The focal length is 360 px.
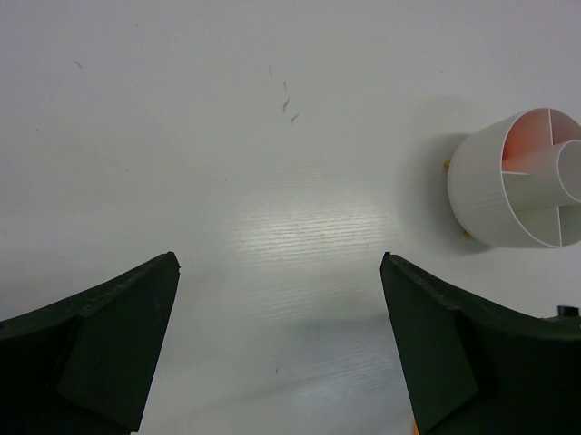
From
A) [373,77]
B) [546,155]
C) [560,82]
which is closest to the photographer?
[546,155]

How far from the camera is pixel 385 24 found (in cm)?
43.1

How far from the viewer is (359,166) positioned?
0.399 m

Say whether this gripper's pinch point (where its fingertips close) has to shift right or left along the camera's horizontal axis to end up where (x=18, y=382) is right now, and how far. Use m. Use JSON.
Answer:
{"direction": "left", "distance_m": 0.043}

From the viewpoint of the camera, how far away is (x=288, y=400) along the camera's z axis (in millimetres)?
349

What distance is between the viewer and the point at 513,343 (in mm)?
62

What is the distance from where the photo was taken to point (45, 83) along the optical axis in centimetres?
31.3

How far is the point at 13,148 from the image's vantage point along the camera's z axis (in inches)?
11.83

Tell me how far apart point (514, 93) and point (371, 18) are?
0.751ft

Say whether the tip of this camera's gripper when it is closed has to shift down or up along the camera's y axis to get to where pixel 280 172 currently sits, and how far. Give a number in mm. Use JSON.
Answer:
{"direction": "up", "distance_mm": 65}

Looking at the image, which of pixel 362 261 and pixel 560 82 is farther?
pixel 560 82

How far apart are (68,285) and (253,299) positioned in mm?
162

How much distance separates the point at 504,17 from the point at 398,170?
0.295m

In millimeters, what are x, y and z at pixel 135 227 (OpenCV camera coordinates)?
(-144, 10, 323)

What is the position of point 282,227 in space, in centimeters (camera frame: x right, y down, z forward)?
(-1.1, 1.0, 36.5)

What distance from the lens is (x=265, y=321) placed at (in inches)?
13.78

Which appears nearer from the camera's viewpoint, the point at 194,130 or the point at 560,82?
the point at 194,130

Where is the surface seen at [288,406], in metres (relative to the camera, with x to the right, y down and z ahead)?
(-0.006, 0.186, 0.348)

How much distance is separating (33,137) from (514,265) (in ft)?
1.796

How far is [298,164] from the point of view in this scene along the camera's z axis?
1.239ft

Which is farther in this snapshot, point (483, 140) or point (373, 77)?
point (373, 77)

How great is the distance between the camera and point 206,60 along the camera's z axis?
1.179 ft

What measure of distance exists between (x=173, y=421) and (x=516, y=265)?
0.436 metres

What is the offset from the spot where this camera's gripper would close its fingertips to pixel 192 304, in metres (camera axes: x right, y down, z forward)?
(-0.088, 0.063, 0.182)

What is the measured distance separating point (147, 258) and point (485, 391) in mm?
306

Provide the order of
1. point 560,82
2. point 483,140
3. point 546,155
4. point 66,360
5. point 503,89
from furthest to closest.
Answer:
point 560,82
point 503,89
point 483,140
point 546,155
point 66,360

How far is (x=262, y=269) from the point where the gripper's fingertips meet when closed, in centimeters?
20.9
